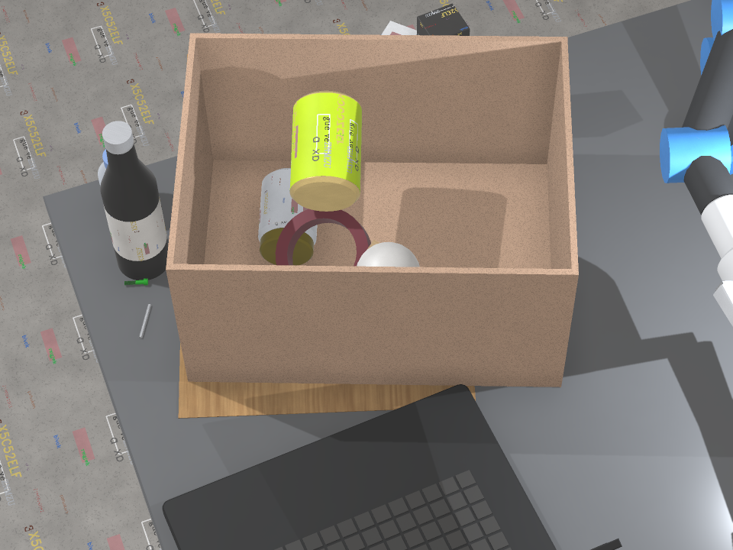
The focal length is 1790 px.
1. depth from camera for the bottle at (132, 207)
1.88 m
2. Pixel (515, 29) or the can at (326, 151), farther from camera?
Pixel (515, 29)
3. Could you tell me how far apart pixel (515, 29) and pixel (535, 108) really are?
1.25 m
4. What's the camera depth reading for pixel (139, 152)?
3.07 m
